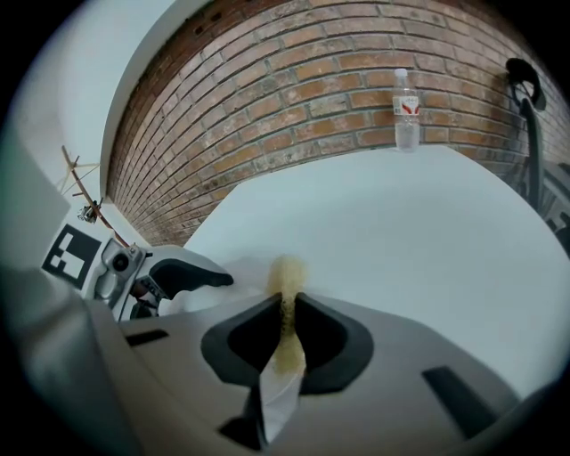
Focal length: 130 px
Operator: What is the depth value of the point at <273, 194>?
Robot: About 33.0 cm
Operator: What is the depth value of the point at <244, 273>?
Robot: About 17.3 cm
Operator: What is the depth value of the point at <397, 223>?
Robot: About 14.8 cm
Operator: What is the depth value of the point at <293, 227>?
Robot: About 21.2 cm
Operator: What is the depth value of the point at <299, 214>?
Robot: About 23.4 cm
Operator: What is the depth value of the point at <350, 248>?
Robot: About 15.0 cm
